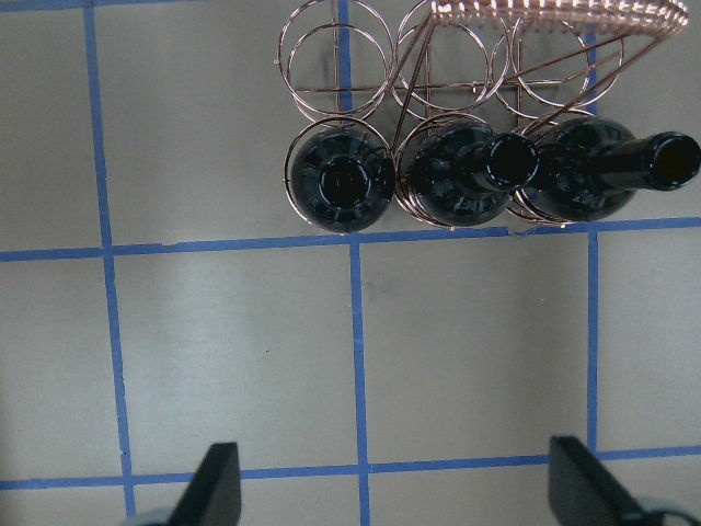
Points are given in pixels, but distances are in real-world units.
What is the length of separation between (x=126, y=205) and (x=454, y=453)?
41.3 cm

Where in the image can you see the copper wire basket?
[334,60]

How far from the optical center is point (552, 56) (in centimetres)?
48.5

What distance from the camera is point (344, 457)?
1.712 feet

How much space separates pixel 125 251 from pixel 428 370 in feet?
1.067

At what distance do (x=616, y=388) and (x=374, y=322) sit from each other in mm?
258

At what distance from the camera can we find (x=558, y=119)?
1.607 feet

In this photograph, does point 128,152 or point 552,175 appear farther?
point 128,152

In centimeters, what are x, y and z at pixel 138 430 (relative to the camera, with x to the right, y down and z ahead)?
(-22.4, 17.4, 51.7)

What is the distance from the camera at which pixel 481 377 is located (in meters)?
0.515

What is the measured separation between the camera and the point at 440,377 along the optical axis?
1.688ft

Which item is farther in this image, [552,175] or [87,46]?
[87,46]

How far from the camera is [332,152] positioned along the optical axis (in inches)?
12.83

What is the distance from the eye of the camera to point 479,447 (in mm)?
522

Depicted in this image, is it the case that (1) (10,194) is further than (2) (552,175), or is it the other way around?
(1) (10,194)

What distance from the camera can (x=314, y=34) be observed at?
1.579 feet

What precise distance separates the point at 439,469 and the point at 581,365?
180mm

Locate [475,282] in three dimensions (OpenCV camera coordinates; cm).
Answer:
(11.9, 2.2, 50.5)
